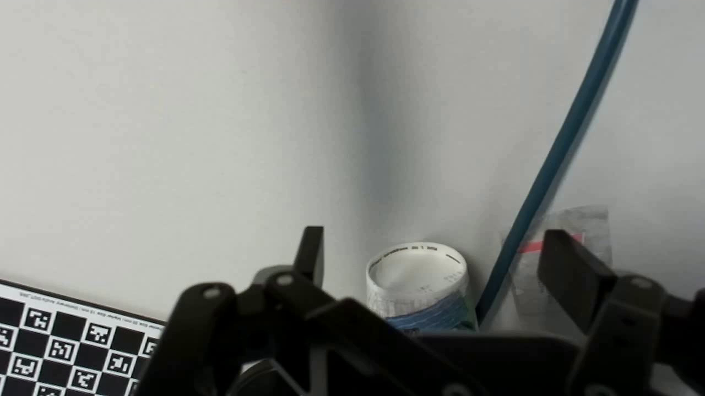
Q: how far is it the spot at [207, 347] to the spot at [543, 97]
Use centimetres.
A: 21.0 cm
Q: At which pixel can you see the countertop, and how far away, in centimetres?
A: [164, 137], 23.1 cm
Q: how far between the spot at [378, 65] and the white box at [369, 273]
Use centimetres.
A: no white box in this image
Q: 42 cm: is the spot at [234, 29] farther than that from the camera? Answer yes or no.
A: no
